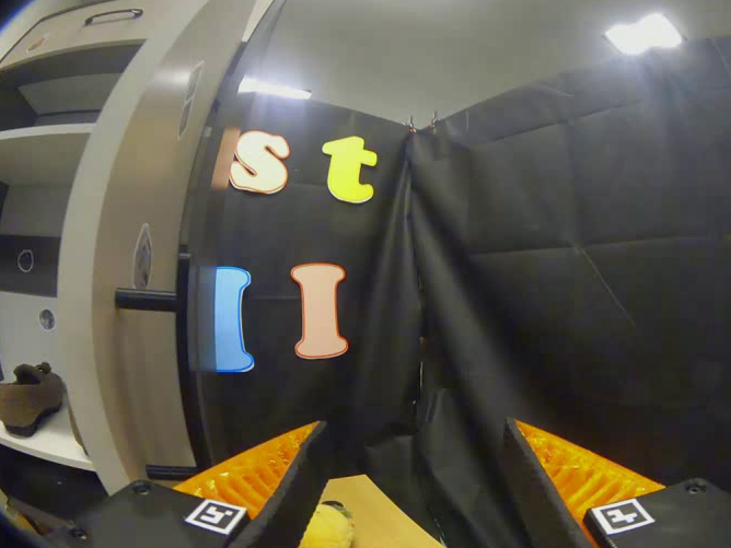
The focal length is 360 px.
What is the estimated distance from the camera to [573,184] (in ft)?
2.20

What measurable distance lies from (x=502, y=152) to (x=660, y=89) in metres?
0.51

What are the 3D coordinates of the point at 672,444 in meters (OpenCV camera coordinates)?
(0.564, 0.373, 0.391)

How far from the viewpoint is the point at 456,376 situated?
97.4 centimetres

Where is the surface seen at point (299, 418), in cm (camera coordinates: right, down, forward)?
(-23.4, 53.4, 105.8)

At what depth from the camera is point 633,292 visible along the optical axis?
0.53 m

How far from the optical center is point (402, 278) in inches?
47.91

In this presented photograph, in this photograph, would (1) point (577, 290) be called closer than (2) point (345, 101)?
Yes

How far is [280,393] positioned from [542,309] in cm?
82.5

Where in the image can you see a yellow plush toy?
[323, 535]

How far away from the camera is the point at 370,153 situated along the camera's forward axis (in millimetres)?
1287

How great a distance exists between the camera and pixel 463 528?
0.79m

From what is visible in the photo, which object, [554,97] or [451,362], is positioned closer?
[554,97]

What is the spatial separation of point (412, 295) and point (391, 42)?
1345 millimetres

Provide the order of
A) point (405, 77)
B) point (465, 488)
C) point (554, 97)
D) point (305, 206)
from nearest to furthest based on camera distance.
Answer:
point (554, 97), point (465, 488), point (305, 206), point (405, 77)

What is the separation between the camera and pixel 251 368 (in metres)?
1.00

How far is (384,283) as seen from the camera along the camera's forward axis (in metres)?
1.23

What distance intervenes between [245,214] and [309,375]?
609 mm
